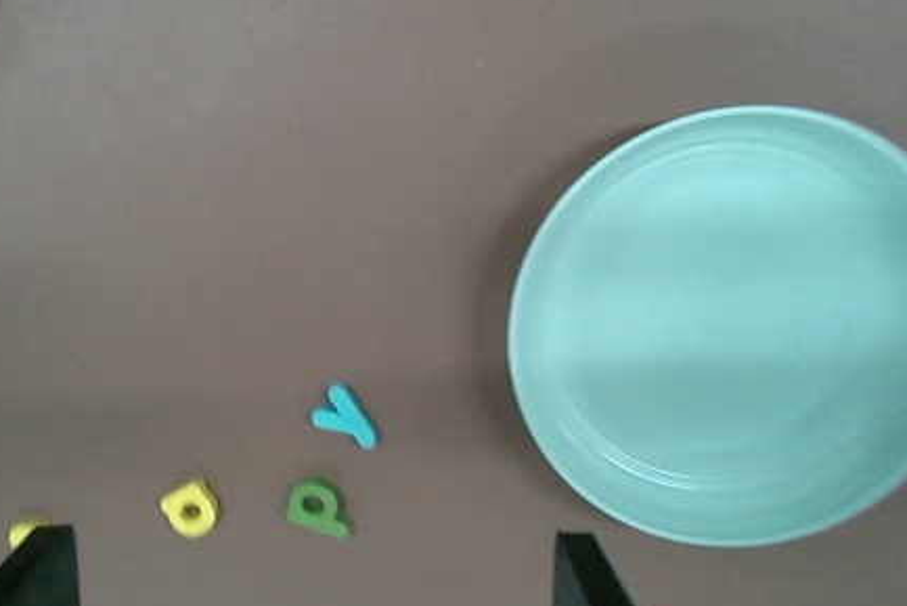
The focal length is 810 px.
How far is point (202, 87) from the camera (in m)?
0.38
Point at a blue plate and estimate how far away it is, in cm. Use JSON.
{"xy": [750, 305], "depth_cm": 36.9}
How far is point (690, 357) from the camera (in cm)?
37.6
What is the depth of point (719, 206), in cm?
36.1
